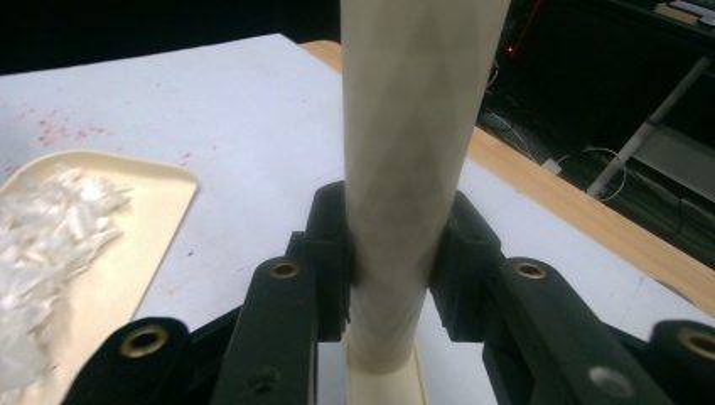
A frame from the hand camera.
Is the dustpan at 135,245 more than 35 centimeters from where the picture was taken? no
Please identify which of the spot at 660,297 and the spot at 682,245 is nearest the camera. the spot at 660,297
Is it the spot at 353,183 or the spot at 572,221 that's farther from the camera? the spot at 572,221
